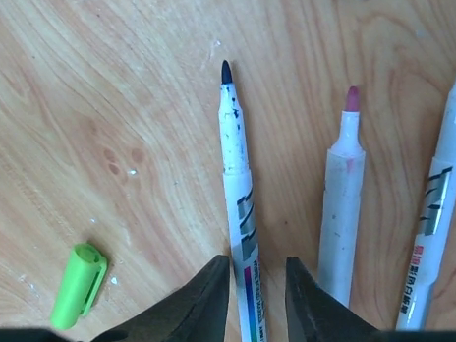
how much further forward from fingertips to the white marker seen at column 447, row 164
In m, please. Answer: 0.010 metres
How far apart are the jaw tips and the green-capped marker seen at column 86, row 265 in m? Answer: 0.067 metres
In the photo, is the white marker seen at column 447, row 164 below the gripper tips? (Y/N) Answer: N
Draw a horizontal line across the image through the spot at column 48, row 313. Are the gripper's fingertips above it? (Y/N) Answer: Y
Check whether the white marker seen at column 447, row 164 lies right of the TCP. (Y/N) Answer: Y
